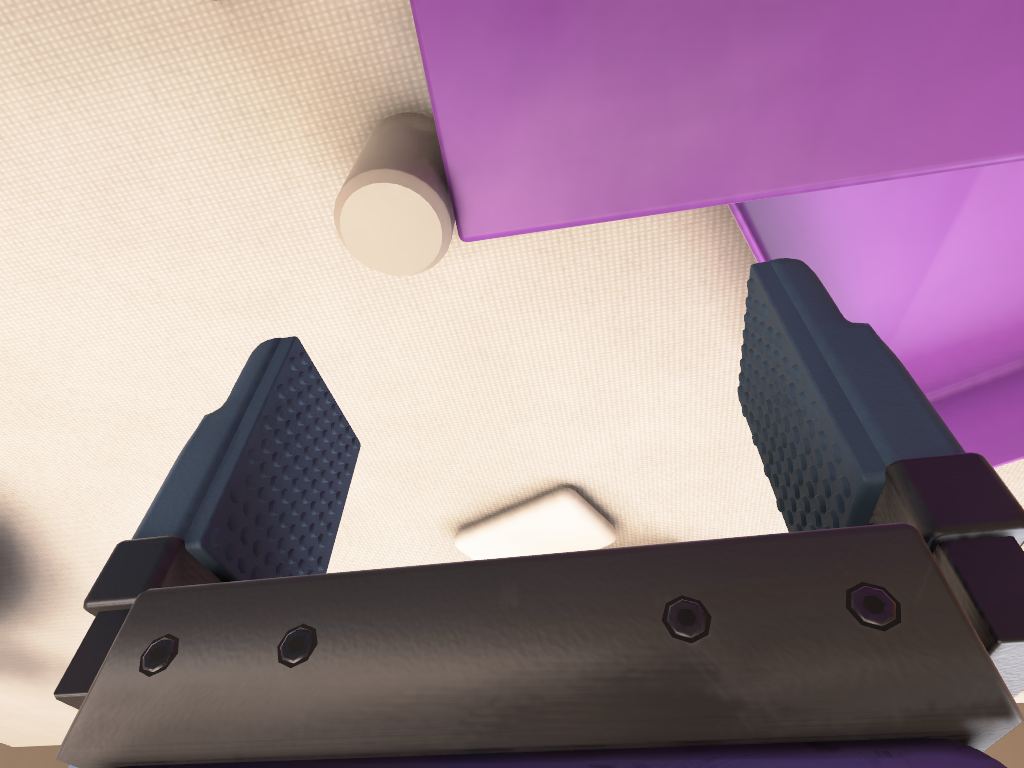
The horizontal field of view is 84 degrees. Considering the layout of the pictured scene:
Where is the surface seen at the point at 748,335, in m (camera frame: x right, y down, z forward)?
(0.049, -0.010, 0.119)

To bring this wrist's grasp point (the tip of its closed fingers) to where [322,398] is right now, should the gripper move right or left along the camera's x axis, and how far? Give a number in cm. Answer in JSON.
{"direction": "left", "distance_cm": 4.7}

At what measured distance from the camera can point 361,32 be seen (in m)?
0.273

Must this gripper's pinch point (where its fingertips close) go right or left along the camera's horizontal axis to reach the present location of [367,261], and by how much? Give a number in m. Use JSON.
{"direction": "left", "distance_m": 0.071}

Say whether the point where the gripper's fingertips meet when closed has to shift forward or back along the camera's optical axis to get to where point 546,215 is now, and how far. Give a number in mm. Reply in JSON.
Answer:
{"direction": "forward", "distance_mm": 123}

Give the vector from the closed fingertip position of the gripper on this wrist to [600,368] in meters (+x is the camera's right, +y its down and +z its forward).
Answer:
(0.061, -0.007, 0.287)

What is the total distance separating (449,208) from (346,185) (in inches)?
1.79

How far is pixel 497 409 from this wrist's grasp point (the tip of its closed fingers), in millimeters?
320

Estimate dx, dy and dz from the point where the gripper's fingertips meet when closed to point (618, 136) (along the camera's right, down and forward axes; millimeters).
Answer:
(40, -97, 103)

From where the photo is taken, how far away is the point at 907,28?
19.8cm

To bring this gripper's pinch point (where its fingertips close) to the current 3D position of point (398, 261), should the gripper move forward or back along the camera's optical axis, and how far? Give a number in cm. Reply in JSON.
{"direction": "forward", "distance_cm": 13.8}

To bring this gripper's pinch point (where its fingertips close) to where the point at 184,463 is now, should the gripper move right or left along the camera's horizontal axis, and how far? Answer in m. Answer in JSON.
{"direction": "left", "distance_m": 0.061}

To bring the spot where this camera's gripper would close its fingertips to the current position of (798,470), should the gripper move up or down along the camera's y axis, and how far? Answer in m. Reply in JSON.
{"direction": "down", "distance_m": 0.019}

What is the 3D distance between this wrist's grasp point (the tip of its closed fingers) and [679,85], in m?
0.156

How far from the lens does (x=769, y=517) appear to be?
0.545 m

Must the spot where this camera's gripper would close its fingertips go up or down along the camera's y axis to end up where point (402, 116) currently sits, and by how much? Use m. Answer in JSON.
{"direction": "up", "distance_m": 0.132}

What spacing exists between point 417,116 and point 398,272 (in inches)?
3.34

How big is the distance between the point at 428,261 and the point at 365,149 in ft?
0.202

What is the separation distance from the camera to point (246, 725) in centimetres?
6.0

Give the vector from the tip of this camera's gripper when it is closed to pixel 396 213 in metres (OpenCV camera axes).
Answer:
(-0.054, -0.071, 0.121)
